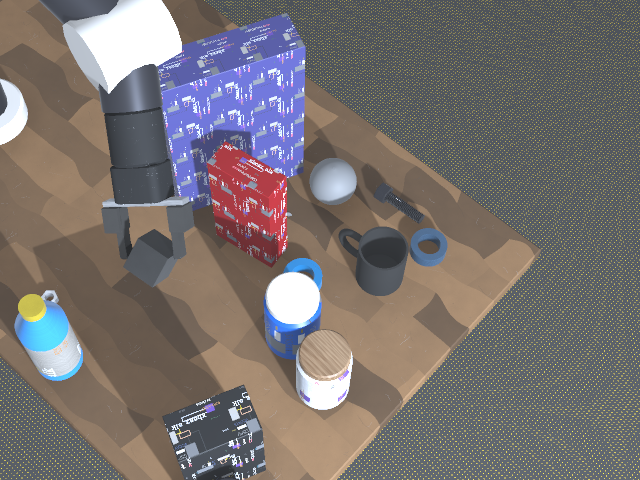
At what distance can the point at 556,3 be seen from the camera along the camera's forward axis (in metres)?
2.797

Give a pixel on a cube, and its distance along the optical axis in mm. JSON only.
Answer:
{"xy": [151, 258], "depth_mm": 1038}

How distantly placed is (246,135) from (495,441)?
114.6cm

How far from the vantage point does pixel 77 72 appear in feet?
5.016

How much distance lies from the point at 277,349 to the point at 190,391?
4.90 inches

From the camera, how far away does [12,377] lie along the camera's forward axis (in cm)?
222.0

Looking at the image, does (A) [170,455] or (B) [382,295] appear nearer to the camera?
(A) [170,455]

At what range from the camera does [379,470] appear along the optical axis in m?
2.137

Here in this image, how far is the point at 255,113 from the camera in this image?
1.277 meters

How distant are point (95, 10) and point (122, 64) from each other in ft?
0.189

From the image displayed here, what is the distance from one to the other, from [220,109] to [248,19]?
5.145ft

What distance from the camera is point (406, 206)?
1.404 metres

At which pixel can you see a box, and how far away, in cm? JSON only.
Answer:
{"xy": [234, 102], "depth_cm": 124.0}

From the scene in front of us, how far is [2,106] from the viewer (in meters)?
1.437

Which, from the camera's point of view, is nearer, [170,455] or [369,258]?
[170,455]

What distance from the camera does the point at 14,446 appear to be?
214.3 cm

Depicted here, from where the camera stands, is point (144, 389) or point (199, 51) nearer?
point (199, 51)

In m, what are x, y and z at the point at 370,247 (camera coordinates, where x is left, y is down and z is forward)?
(-0.069, 0.010, 1.359)

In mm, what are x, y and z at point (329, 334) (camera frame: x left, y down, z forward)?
(-12, 115, 1205)
